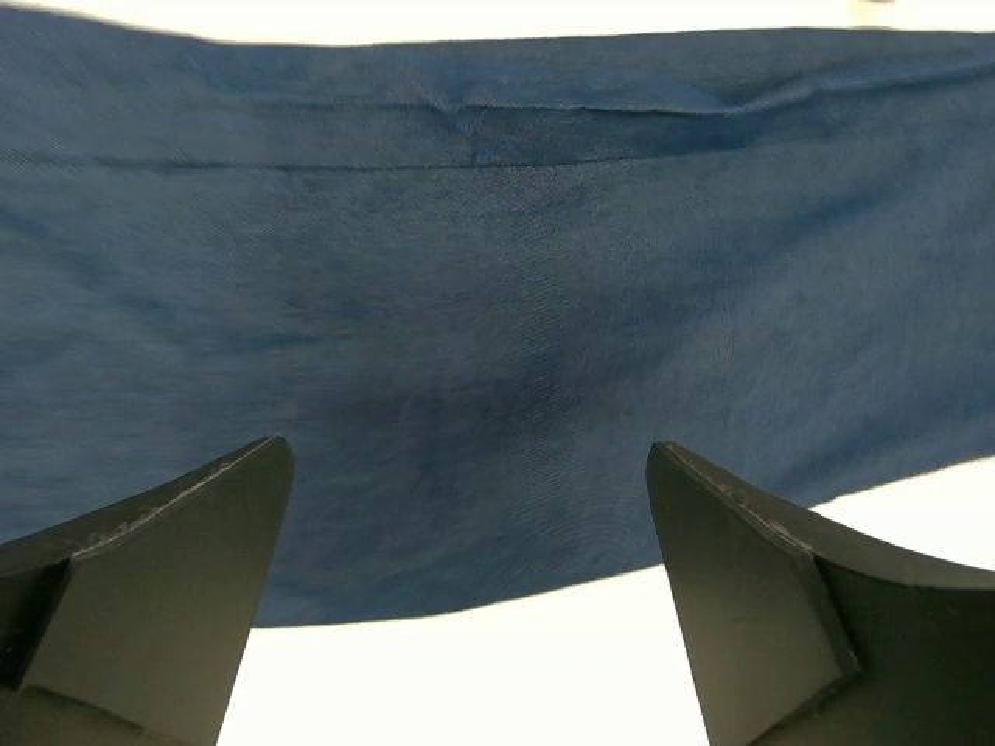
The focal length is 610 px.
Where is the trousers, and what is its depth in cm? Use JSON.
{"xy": [498, 282], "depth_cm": 23.5}
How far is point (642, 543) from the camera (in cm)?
26.7
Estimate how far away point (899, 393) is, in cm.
26.7
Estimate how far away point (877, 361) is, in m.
0.26
